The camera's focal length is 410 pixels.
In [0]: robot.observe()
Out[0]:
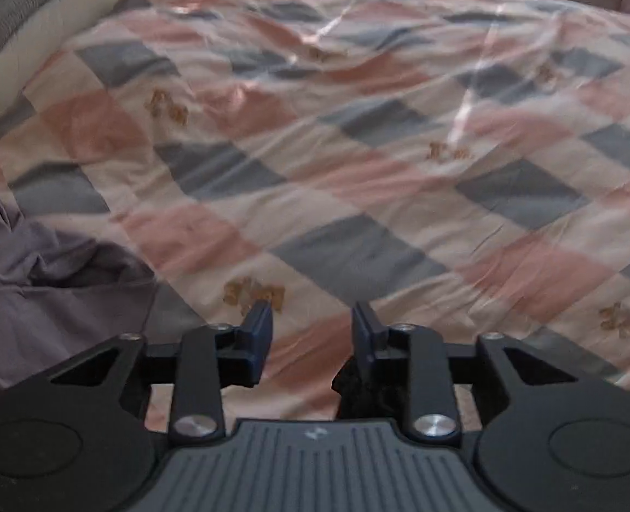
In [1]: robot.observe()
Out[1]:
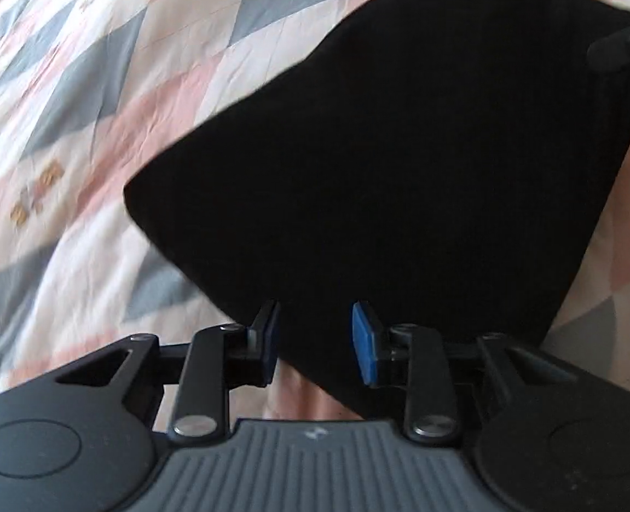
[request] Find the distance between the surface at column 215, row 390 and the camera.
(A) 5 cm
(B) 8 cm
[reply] B
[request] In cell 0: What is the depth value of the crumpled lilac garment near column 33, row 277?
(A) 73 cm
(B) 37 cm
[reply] B
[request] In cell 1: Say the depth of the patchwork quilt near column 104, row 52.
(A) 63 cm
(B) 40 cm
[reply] B
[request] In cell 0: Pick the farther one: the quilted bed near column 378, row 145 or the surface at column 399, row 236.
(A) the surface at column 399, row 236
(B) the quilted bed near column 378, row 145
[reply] B
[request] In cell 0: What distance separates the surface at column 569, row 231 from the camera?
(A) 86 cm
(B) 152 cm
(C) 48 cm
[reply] C
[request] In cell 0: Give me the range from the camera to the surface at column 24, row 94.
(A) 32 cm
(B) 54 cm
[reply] B
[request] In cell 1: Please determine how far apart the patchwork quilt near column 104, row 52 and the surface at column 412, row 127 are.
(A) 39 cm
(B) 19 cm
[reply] A
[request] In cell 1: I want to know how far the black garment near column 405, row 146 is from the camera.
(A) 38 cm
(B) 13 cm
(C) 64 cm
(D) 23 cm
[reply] D
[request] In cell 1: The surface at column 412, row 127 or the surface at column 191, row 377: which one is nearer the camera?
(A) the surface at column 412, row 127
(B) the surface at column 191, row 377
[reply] B
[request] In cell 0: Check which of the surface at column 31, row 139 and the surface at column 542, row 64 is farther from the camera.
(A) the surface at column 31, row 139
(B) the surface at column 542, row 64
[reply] B
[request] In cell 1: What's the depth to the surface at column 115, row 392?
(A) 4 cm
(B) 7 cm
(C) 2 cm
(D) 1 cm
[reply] B
